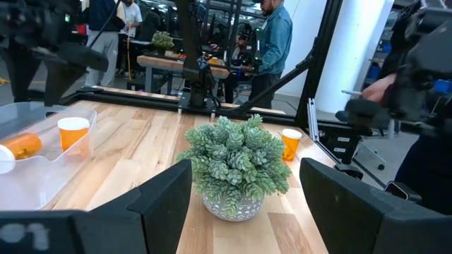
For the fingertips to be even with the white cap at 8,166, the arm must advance 12.0 cm.
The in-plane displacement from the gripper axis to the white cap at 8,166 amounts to 24.9 cm left and 6.6 cm down.
